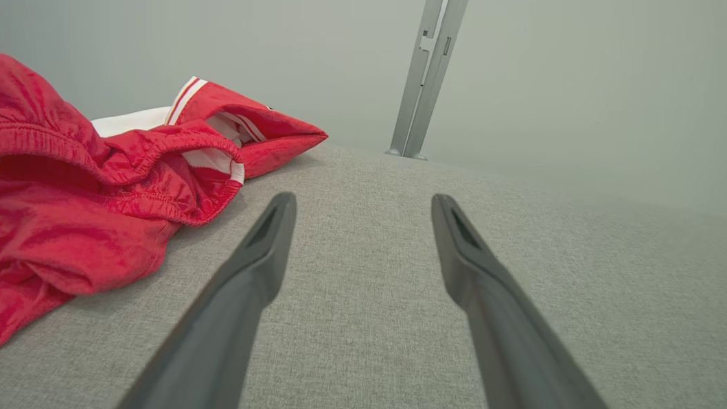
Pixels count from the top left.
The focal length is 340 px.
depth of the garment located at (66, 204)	0.194 metres.
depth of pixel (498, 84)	0.697 metres.
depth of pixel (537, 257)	0.321 metres.
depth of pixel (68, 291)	0.189 metres.
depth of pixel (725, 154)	0.769 metres.
